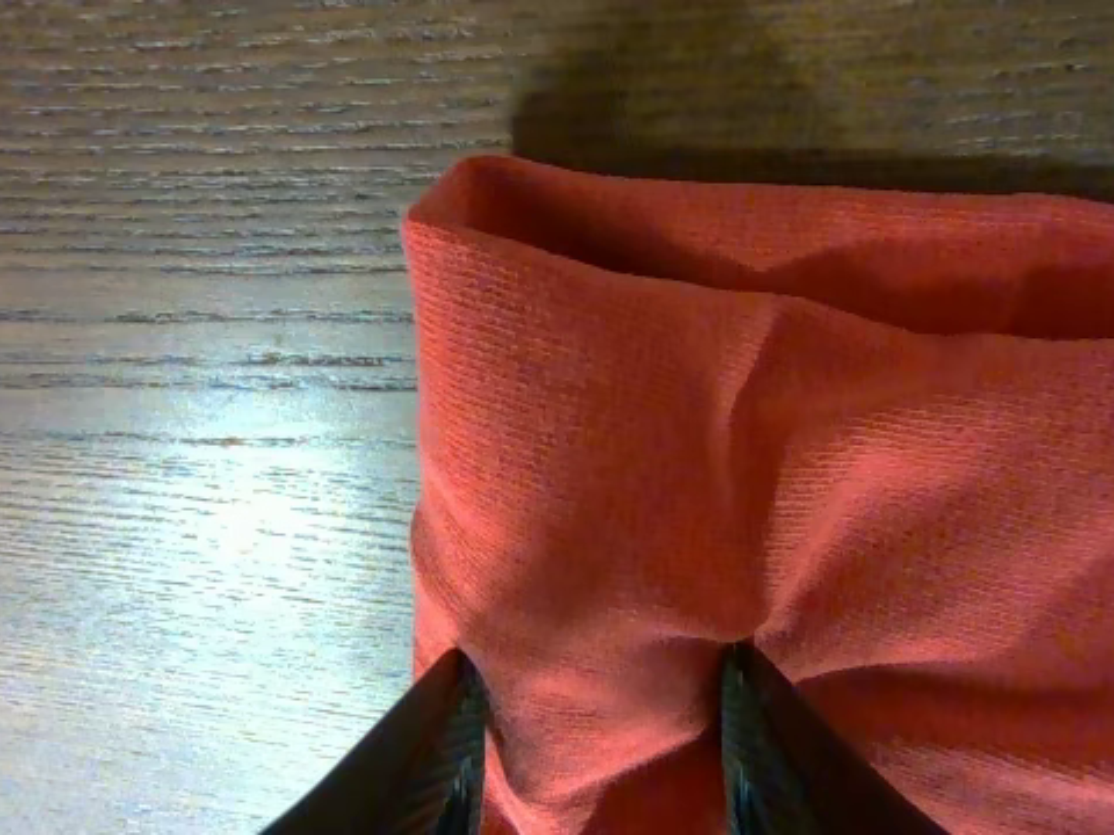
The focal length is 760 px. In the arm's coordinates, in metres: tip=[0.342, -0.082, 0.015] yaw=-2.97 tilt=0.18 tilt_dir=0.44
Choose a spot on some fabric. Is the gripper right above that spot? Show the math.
Fabric: at (917, 437)
Spot straight below the gripper: (600, 685)
Offset right in the picture: about 0.034 m
Offset up in the picture: about 0.034 m
Picture right, in the arm's axes = (cos(yaw), sin(yaw)) = (cos(-2.97), sin(-2.97)) = (-0.985, -0.171)
Picture up, in the arm's axes = (-sin(yaw), cos(yaw)) = (0.171, -0.985)
Move = offset right * picture right + offset up * picture up = 0.034 * (-0.985, -0.171) + 0.034 * (0.171, -0.985) = (-0.028, -0.039) m
Goal = tip + move = (0.342, -0.082) + (-0.028, -0.039) = (0.314, -0.121) m
Length of the move = sqrt((-0.028)^2 + (-0.039)^2) = 0.048 m
Lined up (within 0.02 m)? 0.048 >= 0.02, so no
